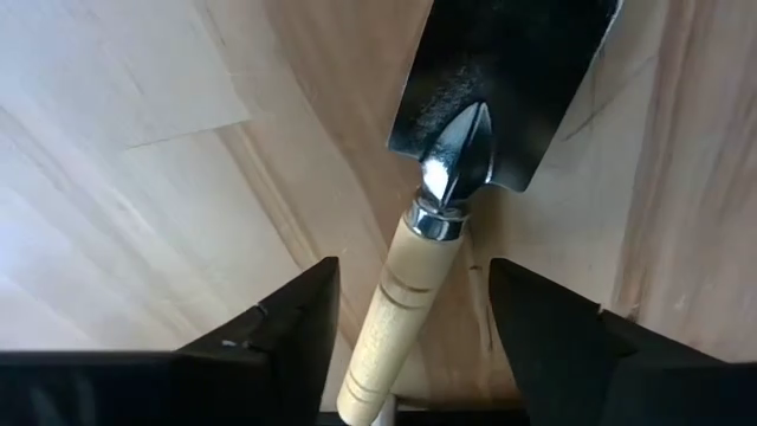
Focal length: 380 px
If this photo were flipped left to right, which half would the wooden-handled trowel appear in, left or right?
left
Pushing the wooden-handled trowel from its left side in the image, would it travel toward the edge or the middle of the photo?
the edge
